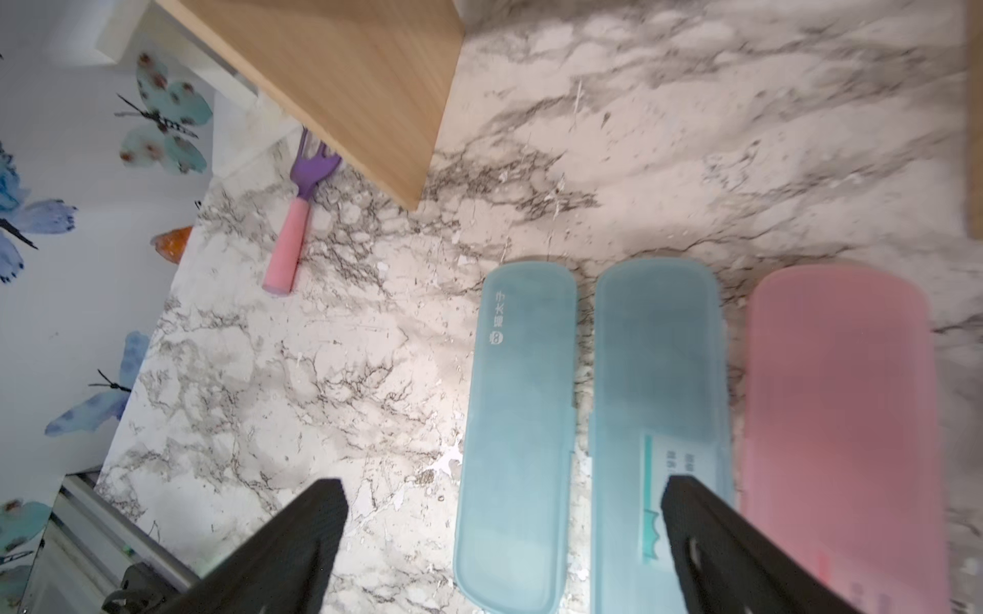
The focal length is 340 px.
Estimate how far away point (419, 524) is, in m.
0.266
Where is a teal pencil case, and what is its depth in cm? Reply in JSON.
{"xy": [510, 540], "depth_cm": 23.8}
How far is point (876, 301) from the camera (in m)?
0.185
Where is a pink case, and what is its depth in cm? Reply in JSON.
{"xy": [841, 497], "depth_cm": 17.0}
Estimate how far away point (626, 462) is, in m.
0.211
